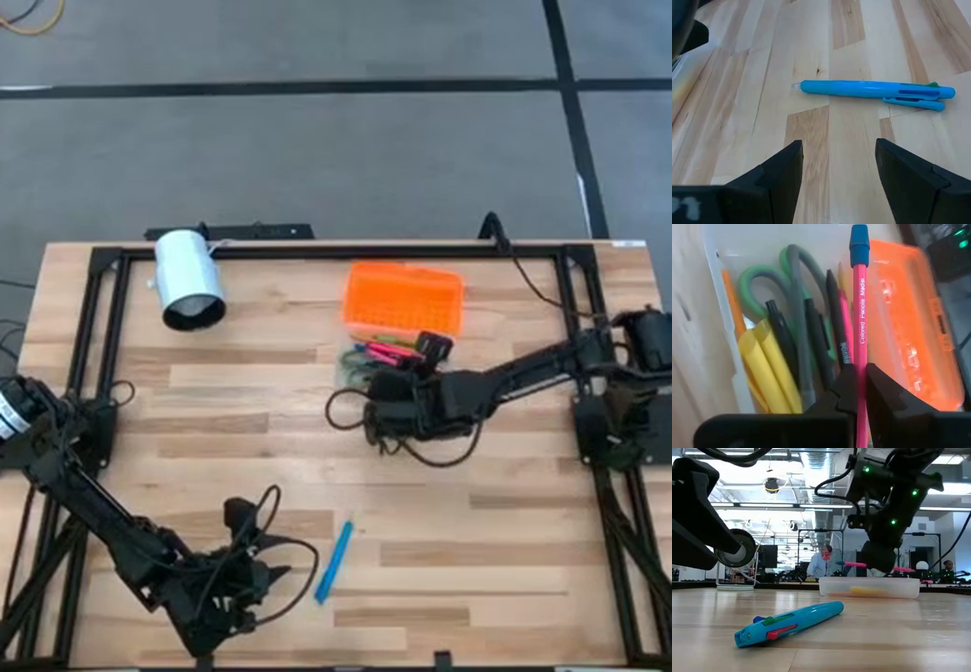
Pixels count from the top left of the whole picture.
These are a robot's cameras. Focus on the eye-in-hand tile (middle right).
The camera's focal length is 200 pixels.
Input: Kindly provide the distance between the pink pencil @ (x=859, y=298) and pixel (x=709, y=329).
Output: roughly 3.9 inches
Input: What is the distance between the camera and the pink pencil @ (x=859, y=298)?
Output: Depth: 3.8 inches.
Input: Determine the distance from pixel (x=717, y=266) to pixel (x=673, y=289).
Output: Best guess: 1.2 inches.
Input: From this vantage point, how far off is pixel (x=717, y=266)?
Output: Its depth is about 5.8 inches.
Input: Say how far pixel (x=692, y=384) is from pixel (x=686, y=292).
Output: I get 2.2 inches.
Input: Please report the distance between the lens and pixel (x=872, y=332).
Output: Somewhere near 7.5 inches.
